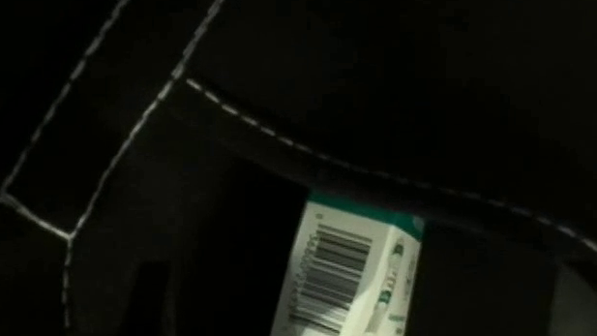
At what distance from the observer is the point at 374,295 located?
0.188 metres

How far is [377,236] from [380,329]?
2.5cm

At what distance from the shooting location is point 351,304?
0.186 m

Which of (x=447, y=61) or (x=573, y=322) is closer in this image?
(x=573, y=322)

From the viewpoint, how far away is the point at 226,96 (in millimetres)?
177

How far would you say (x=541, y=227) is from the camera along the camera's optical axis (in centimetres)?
17.8

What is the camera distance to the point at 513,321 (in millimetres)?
203

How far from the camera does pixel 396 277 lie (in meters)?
0.191

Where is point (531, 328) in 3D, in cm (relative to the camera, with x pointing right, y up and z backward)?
(6.4, -4.5, -20.3)

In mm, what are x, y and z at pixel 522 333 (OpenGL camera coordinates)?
(62, -46, -203)

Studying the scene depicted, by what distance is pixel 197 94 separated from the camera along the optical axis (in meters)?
0.176

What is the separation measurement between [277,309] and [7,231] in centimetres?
7.1

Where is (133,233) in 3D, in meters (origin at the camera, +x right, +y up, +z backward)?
(-0.042, -0.017, -0.176)

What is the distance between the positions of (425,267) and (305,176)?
0.150ft

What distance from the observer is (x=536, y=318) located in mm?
203

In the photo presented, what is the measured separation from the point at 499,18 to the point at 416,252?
0.066 m

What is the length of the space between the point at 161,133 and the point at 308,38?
46 millimetres

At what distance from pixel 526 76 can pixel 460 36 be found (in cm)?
2.0

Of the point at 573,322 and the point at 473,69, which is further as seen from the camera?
the point at 473,69

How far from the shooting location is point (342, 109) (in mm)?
185
